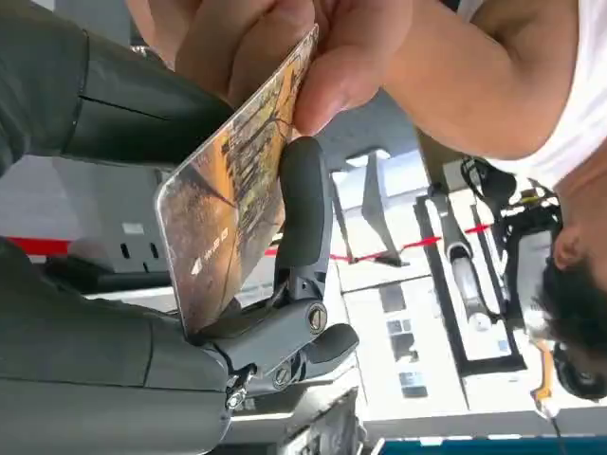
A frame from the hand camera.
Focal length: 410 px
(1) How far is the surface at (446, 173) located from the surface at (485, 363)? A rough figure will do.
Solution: 9 feet
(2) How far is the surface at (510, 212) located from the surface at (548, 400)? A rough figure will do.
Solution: 2 feet
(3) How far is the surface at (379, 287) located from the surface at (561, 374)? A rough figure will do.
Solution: 10 feet
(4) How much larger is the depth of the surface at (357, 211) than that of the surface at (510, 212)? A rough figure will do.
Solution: 7 feet
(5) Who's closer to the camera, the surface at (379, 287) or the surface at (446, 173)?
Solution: the surface at (446, 173)
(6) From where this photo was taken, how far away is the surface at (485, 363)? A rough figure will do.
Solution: 13 feet
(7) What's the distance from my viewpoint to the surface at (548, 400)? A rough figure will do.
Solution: 5 feet
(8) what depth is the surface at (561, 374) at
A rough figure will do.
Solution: 5 feet
